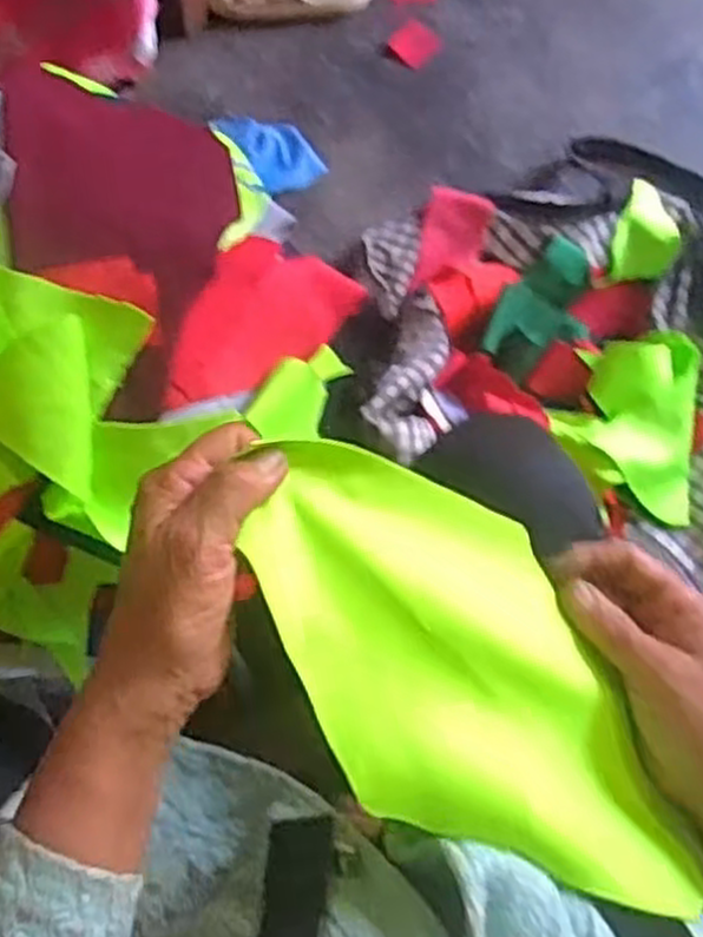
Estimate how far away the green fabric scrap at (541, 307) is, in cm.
93.4
